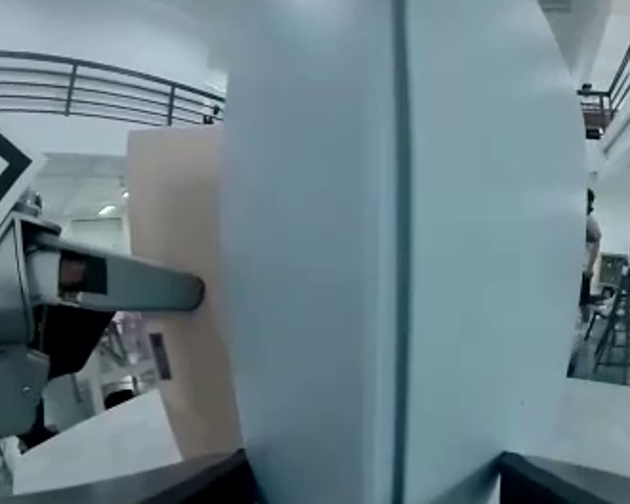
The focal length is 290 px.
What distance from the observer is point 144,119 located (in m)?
4.03

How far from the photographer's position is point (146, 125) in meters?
4.05

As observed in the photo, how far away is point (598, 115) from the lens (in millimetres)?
3158

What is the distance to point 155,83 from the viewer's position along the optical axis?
4096 mm

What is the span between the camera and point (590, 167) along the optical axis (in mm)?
3354
